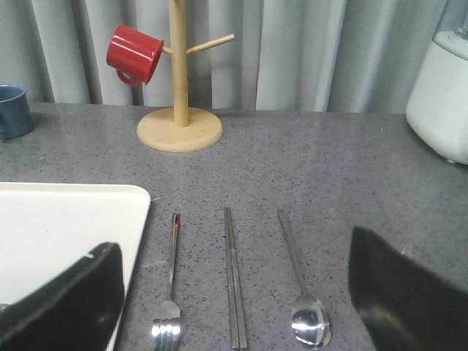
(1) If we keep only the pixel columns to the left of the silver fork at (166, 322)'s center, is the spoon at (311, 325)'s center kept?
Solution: no
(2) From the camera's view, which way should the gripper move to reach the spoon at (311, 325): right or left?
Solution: right
